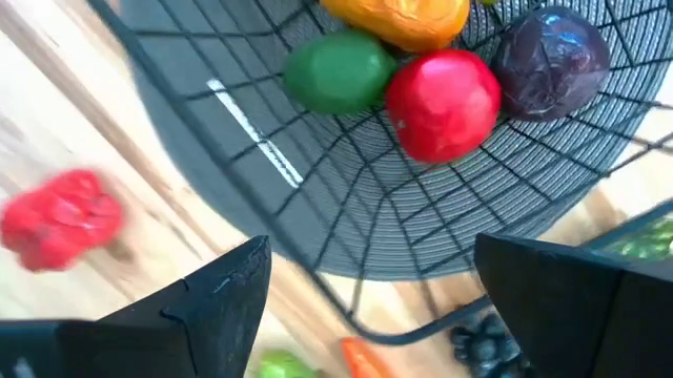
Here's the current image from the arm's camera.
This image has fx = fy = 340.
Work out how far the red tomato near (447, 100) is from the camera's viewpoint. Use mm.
182 mm
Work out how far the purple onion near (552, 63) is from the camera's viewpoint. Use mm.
186 mm
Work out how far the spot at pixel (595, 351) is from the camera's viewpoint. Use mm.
62 mm
